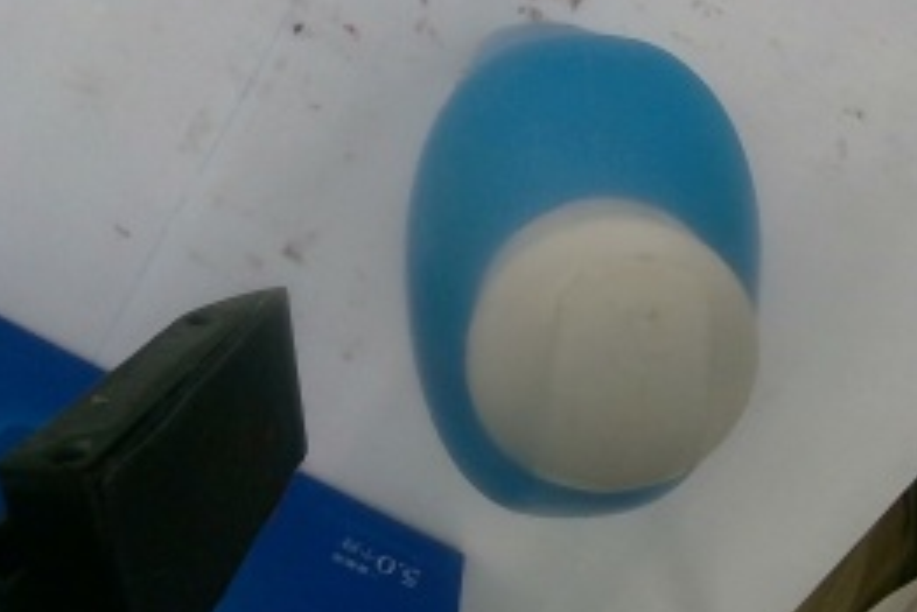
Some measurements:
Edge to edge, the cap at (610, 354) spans 32 millimetres.
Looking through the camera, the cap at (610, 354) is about 74 millimetres away.
